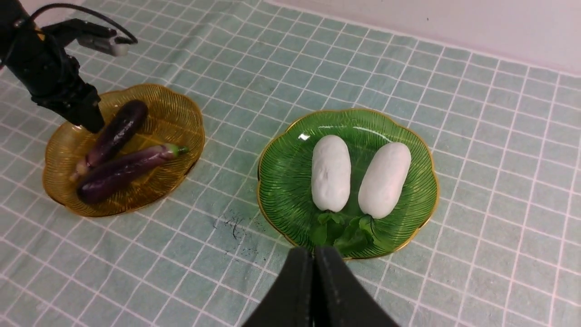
Is the spot at (263, 273) further back in the scene than the spot at (307, 131)? Answer: No
Depth of the green plate at (281, 181) from the viewer, in inches? No need to be exact. Answer: 24 inches
What's the camera depth reading for the spot at (245, 234), in inches? No need to be exact. Answer: 23 inches
Estimate depth: the spot at (121, 96). Give it in inches. No need to be exact. Answer: 28 inches
Find the depth of the spot at (130, 254). Give it in inches. No need to be exact. Answer: 23 inches
Which is more close to camera, the spot at (238, 220) or the spot at (387, 71)? Answer: The spot at (238, 220)
Straight-line distance, the spot at (121, 96) to the spot at (238, 220), in inches? No need to be exact. Answer: 12 inches
Distance, the green plate at (281, 181) to the spot at (263, 273), in inches? No need to be exact. Answer: 5 inches
